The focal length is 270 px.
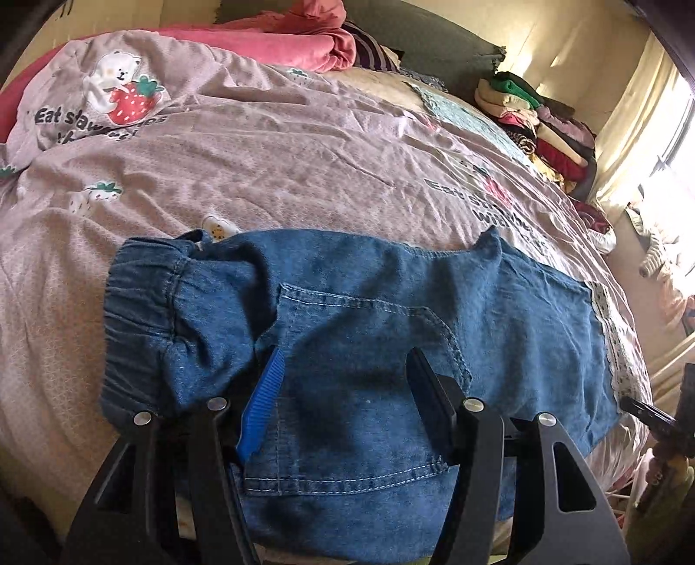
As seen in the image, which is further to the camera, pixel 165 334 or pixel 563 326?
pixel 563 326

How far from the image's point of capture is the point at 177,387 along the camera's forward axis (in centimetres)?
7.0

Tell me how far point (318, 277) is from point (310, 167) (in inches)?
6.01

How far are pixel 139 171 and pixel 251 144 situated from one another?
0.384 feet

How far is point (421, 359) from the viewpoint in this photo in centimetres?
10.3

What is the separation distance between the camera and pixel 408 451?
0.108 metres

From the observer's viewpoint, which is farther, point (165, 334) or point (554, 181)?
point (554, 181)

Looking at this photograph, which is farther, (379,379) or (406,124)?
(406,124)

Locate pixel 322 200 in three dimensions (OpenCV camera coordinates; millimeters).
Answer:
(-18, -72, 213)

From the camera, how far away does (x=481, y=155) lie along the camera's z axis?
1.662ft

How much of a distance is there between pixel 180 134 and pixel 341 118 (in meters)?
0.207

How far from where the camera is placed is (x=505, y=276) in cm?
21.0

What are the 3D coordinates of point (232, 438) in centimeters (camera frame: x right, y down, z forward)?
(-3.1, 4.2, 6.1)

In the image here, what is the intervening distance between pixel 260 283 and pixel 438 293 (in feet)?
0.345

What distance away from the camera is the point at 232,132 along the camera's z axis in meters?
0.236

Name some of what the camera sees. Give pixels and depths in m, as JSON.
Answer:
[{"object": "back pocket", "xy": [361, 392], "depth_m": 0.115}, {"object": "pale pink strawberry-print quilt", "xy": [261, 166], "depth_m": 0.219}]

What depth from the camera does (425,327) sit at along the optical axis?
142 mm

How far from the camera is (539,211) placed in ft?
1.297
